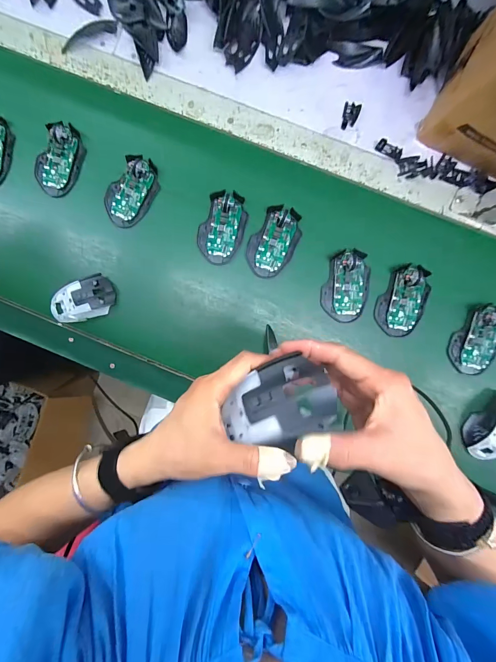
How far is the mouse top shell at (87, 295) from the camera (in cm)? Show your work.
Edges: (50, 310), (116, 289)
Physical size: about 11.9 cm
Size in pixels = sqrt((116 - 50)^2 + (310 - 289)^2) = 69 px
Focal length: about 310 px
Distance = focal length * physical size / size in pixels = 310 * 11.9 / 69 = 53.5 cm
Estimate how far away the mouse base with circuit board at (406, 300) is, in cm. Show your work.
Edges: (420, 265), (386, 334)
Physical size: about 12.5 cm
Size in pixels = sqrt((420 - 386)^2 + (334 - 265)^2) = 77 px
Distance = focal length * physical size / size in pixels = 310 * 12.5 / 77 = 50.3 cm
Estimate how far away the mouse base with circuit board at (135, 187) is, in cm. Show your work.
Edges: (150, 158), (113, 223)
Physical size: about 12.5 cm
Size in pixels = sqrt((150 - 113)^2 + (223 - 158)^2) = 75 px
Distance = focal length * physical size / size in pixels = 310 * 12.5 / 75 = 51.7 cm
